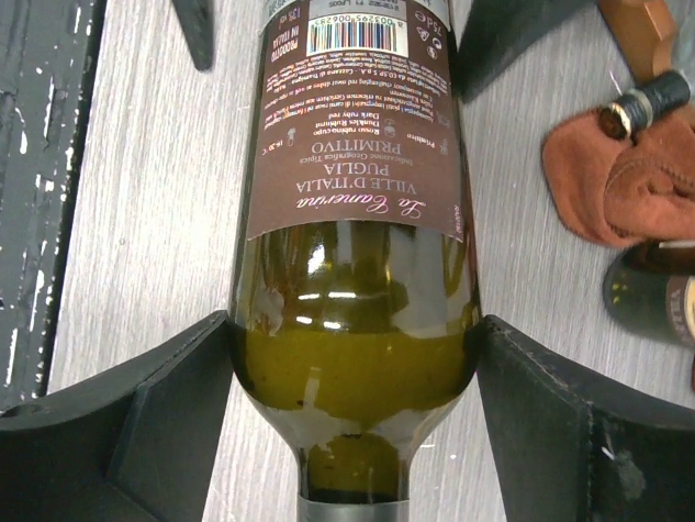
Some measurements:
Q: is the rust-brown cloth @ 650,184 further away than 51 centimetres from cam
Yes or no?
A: No.
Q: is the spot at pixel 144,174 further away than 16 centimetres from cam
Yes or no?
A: Yes.
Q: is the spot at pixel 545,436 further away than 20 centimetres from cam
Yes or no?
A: No.
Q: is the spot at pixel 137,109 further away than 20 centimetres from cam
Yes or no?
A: Yes.
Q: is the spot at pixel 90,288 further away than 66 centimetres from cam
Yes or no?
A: No.
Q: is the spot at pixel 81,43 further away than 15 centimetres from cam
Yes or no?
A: Yes.
